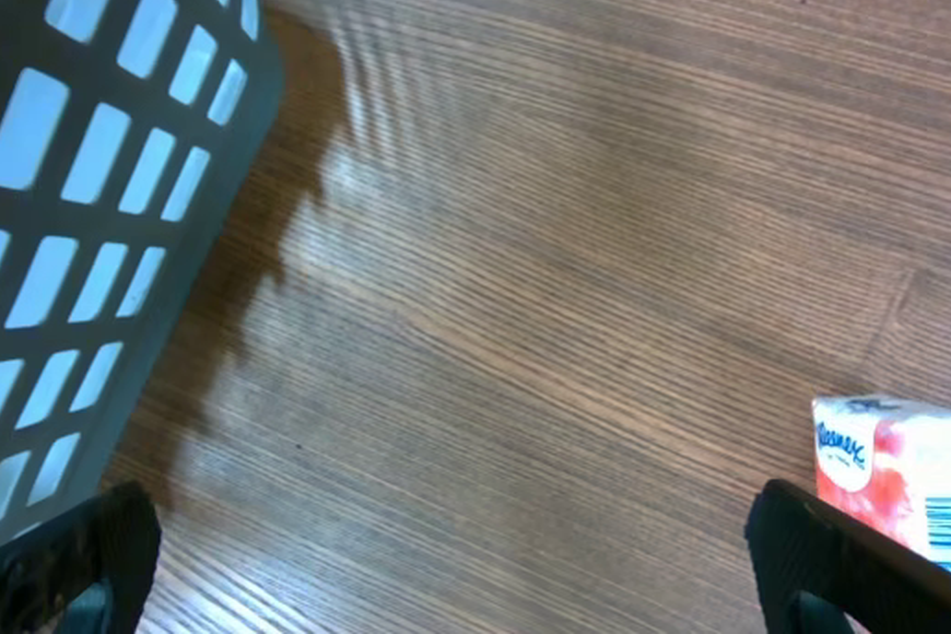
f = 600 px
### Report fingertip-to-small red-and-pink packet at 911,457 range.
143 millimetres

